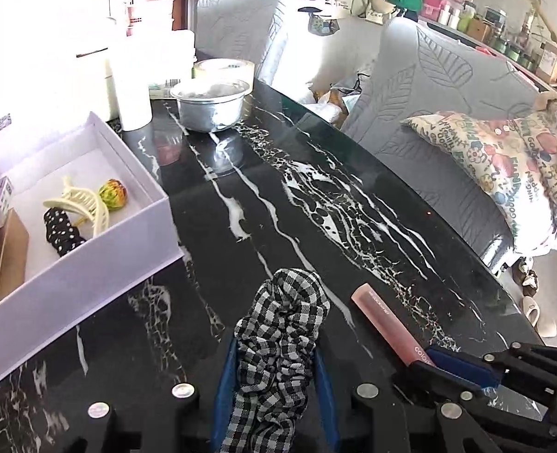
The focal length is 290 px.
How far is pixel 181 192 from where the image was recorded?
0.842ft

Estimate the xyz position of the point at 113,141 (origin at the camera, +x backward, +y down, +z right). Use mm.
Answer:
(-230, -86, -155)

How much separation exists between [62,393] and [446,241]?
0.356m

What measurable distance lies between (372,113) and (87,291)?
53.2 cm

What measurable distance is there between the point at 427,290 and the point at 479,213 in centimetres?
25.5

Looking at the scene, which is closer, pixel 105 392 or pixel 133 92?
pixel 105 392

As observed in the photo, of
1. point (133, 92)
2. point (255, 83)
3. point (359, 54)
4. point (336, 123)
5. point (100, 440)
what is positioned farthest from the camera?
point (359, 54)

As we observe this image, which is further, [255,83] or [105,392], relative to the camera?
[255,83]

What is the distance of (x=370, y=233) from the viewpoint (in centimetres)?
24.8

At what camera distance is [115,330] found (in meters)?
0.159

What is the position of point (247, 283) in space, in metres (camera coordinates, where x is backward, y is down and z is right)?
(-0.198, 0.040, -0.022)

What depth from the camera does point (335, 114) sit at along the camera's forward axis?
1737 mm

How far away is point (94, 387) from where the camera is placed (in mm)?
129

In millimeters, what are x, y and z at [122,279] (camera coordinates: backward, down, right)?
(-172, 34, -107)

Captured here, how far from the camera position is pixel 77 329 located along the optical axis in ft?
0.500

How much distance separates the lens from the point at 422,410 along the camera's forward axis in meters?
0.064

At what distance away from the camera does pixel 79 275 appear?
14.1cm

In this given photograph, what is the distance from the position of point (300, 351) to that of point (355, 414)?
3.7 cm

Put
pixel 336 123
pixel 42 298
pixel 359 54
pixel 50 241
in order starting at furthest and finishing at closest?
pixel 359 54
pixel 336 123
pixel 50 241
pixel 42 298

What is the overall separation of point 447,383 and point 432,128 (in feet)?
1.133

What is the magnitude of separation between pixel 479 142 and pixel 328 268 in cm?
28.7

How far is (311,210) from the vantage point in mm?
259

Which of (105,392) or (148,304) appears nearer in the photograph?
(105,392)
